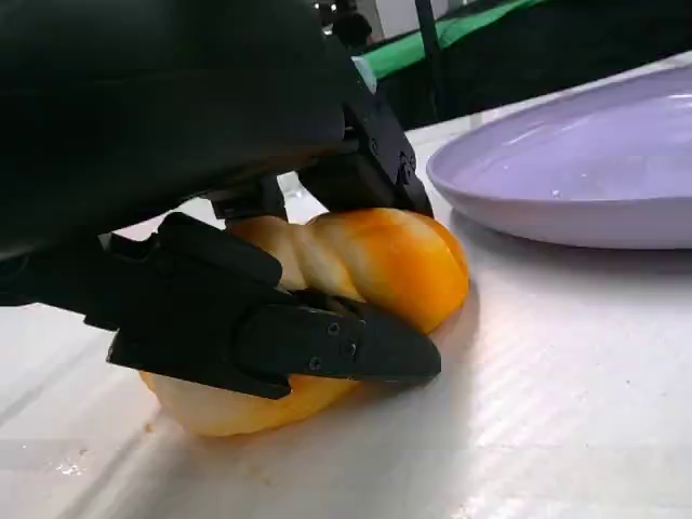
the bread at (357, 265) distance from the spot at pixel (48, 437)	13.1 cm.
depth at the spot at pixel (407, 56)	86.8 cm.
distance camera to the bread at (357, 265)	12.3 cm.
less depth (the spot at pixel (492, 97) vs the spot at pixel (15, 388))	The spot at pixel (15, 388).
